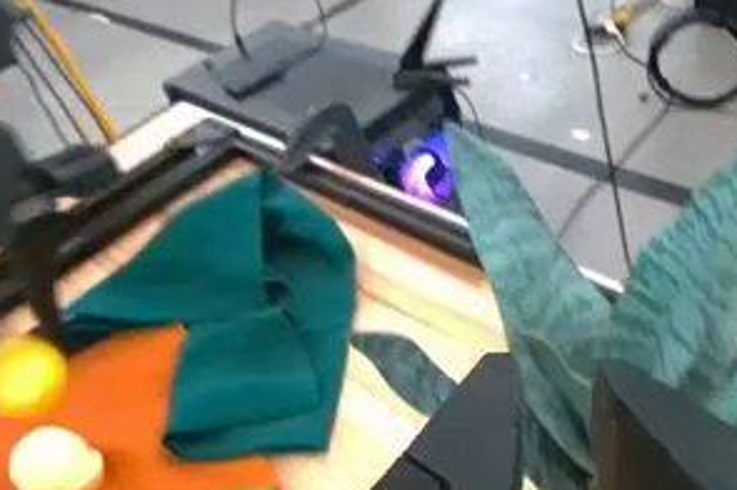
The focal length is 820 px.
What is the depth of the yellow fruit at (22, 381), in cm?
42.1
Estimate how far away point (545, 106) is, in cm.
239.5
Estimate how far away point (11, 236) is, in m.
0.361
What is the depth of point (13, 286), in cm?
72.4
